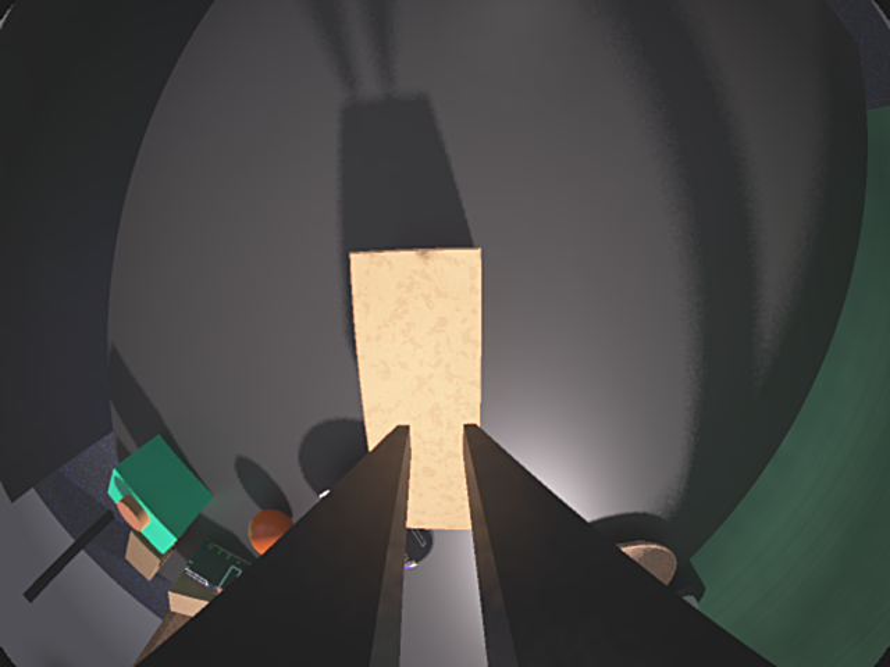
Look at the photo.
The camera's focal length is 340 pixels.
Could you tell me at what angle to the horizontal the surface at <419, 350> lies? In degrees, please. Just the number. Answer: 0
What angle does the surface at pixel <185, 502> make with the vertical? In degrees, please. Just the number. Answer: 0
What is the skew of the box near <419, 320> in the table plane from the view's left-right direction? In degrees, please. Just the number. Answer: 89
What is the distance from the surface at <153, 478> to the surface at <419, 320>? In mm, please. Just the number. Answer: 271
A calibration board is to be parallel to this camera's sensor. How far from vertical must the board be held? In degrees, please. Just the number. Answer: 75
